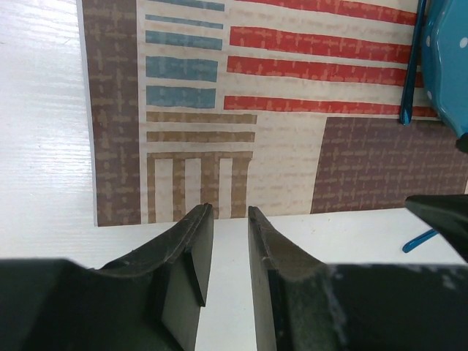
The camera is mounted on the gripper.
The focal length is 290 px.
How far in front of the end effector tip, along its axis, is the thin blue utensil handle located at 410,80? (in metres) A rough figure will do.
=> 0.13 m
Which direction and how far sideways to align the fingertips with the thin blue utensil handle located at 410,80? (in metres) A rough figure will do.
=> Right: 0.15 m
